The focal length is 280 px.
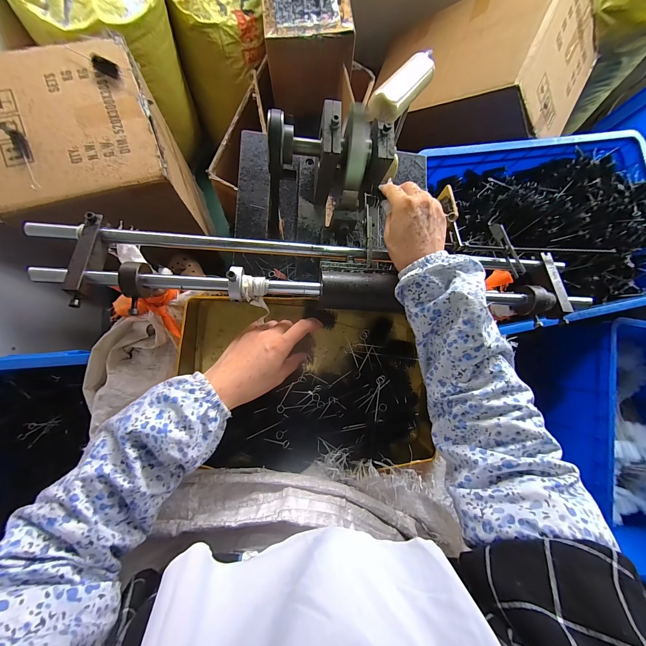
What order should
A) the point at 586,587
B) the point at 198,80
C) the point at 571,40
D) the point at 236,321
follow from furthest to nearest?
the point at 198,80 > the point at 571,40 > the point at 236,321 > the point at 586,587

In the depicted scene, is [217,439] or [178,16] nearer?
[217,439]

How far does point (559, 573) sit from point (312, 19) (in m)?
0.978

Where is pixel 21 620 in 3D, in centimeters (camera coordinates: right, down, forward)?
(-18.3, 18.1, 16.8)

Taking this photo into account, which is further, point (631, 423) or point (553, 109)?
point (631, 423)

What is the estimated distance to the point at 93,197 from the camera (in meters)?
0.499

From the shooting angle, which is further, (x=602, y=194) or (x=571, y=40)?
(x=571, y=40)

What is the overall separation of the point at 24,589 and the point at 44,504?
0.051 m

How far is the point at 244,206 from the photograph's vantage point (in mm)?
433

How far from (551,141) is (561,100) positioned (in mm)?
208

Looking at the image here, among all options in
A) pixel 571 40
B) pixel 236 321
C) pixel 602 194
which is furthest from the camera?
pixel 571 40

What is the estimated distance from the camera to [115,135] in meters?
0.510

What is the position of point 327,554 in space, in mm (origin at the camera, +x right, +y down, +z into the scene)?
(3, 159, 190)

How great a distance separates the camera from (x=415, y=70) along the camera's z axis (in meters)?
0.224

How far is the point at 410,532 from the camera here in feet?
1.004

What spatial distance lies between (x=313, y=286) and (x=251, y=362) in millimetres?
108

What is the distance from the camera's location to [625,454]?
0.751m

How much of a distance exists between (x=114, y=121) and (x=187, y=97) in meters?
0.417

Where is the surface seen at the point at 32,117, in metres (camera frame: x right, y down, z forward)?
(-0.513, -0.363, 0.488)

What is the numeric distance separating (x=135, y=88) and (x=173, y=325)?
50.1cm

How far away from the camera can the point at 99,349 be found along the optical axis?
0.368 metres

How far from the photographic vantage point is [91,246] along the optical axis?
29.0 cm

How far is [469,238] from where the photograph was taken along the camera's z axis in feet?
1.932
